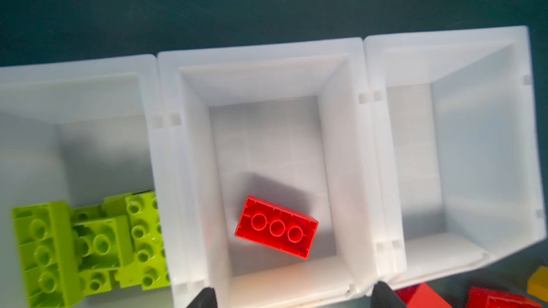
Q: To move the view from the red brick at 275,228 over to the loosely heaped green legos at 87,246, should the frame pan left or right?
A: left
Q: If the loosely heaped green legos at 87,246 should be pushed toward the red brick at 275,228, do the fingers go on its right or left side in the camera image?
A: left
